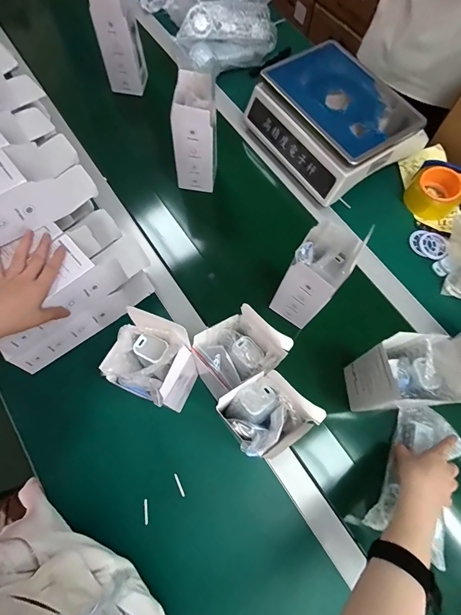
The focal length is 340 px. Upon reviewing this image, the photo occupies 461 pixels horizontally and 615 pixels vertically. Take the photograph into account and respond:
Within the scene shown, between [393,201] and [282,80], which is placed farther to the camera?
[393,201]

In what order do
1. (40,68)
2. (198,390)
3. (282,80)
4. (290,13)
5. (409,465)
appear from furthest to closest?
(290,13)
(40,68)
(282,80)
(198,390)
(409,465)

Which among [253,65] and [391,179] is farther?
[253,65]

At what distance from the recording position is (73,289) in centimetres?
48.3

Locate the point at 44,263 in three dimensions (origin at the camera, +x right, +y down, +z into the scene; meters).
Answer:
(-0.256, -0.061, 0.466)

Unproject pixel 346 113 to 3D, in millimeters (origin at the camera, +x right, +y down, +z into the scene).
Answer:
(215, -359, 624)

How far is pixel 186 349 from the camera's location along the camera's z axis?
0.401m

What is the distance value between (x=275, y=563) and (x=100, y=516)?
0.261 m

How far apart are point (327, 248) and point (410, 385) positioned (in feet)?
0.682

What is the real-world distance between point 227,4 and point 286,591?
1099 mm

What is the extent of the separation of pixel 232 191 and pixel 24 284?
0.563 metres

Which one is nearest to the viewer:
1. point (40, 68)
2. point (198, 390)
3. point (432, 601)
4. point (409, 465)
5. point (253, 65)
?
point (432, 601)

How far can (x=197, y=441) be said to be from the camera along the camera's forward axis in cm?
55.3

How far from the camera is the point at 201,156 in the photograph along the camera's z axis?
0.614 metres

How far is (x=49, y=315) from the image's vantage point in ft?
1.518

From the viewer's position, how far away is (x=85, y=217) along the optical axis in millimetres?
582

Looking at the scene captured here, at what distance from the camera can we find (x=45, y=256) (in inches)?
18.64

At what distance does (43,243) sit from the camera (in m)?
0.480

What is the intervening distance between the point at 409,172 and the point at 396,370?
19.74 inches

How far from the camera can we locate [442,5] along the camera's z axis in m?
0.676

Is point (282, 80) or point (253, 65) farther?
point (253, 65)

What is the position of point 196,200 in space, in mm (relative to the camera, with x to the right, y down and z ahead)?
(-87, -276, 873)

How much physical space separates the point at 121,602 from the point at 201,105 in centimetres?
68.8
